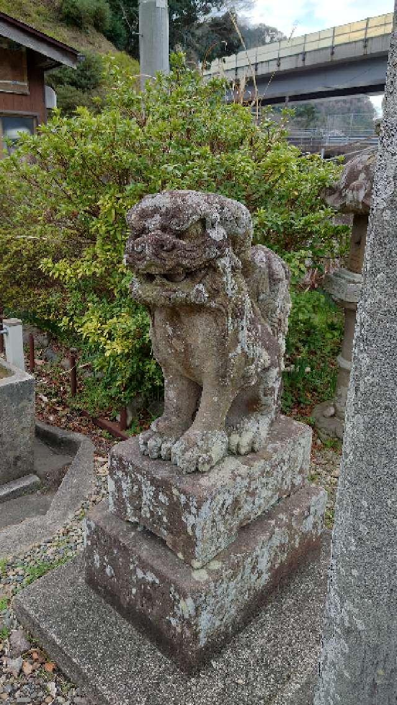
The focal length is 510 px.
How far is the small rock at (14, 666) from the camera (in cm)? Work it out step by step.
Opposite edges: (16, 657), (16, 677)
Actual size ≈ 8.9 cm
Apparent size = 677 − 657 = 20 px
Distance = focal length × actual size ÷ apparent size = 510 × 8.9 ÷ 20 = 226.9 cm
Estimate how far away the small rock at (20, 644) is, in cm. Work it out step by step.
Opposite edges: (18, 629), (17, 657)
Actual size ≈ 13.0 cm
Apparent size = √((18 − 17)² + (657 − 629)²) = 28 px
Distance = focal length × actual size ÷ apparent size = 510 × 13.0 ÷ 28 = 236.8 cm
